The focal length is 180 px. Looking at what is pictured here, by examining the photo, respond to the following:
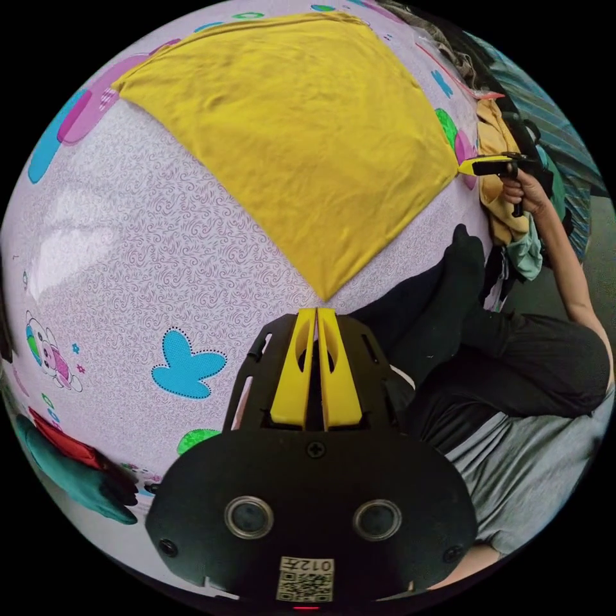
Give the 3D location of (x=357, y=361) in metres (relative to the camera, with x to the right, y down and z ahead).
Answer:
(0.023, 0.024, 0.084)

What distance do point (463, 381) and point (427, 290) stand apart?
0.219m

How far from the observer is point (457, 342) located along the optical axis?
0.278m

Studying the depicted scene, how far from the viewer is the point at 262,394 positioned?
0.226 feet

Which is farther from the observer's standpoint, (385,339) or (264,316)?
(385,339)

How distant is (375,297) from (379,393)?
0.206 meters

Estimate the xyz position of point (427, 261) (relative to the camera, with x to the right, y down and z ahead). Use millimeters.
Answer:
(209, -92, 274)

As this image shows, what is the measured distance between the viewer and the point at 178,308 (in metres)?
0.158

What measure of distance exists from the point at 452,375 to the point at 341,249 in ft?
1.202

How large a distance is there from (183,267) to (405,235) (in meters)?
0.285

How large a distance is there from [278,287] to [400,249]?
0.186 m

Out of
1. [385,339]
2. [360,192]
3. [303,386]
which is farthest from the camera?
[385,339]

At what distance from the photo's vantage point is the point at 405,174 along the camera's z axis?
17.0 cm

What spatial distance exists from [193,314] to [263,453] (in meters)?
0.168

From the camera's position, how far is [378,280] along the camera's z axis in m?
0.243

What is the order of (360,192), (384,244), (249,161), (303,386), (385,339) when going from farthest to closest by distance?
(385,339) > (384,244) > (360,192) > (249,161) > (303,386)

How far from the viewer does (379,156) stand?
146 millimetres

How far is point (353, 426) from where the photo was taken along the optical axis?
6.0 cm

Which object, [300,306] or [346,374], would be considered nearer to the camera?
[346,374]

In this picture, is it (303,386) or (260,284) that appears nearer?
(303,386)

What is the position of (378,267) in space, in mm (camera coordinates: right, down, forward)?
(94, -63, 232)

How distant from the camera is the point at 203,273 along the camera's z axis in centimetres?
15.6

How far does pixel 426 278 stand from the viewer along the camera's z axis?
27.7 cm
